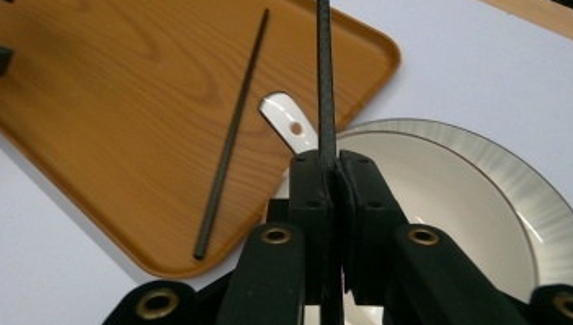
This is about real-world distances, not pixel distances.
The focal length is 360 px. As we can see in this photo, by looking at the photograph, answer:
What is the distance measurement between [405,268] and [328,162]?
0.155ft

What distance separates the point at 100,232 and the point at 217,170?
0.268 feet

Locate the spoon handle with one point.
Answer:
(291,121)

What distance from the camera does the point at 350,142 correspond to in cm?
17.5

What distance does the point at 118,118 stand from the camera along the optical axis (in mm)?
269

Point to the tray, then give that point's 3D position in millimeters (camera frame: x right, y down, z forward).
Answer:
(102,77), at (-149, -69, 291)

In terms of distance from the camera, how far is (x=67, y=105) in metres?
0.275

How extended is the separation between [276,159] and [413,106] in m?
0.121

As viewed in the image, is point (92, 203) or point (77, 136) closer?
point (92, 203)

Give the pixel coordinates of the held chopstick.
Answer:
(325, 69)

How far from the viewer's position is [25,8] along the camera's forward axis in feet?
1.101

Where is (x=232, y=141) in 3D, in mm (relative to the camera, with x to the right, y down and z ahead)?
(-39, -15, 258)

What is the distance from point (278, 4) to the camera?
348 millimetres

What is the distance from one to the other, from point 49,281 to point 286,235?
20.0cm

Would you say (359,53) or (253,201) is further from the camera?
(359,53)

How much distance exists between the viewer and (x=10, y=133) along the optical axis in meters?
0.260

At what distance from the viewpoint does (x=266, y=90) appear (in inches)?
11.28

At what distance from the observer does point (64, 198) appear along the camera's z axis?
0.774 ft

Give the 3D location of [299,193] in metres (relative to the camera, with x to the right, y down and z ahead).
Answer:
(0.003, 0.007, 0.084)

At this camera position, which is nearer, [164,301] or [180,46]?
[164,301]
